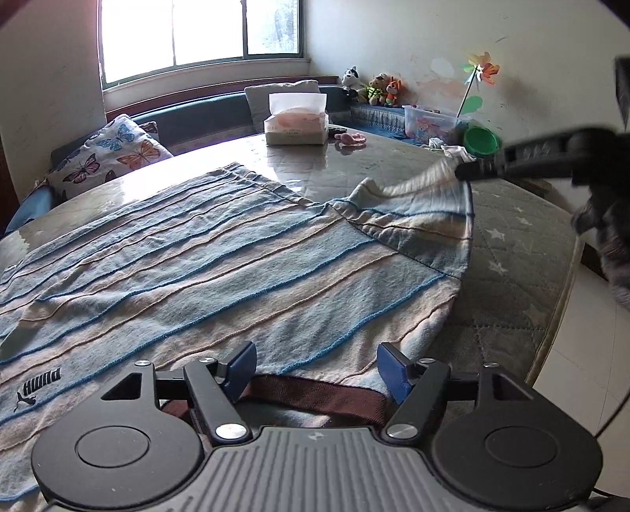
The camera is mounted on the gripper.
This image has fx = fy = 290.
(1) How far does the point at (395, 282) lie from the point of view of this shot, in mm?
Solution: 215 mm
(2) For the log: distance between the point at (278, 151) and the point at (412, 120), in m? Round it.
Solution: 1.63 m
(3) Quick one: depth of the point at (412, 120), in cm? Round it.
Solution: 171 cm
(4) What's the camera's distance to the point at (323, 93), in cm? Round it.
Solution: 199 cm
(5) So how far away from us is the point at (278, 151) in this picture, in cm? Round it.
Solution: 51 cm
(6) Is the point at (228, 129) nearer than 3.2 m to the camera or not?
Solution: Yes
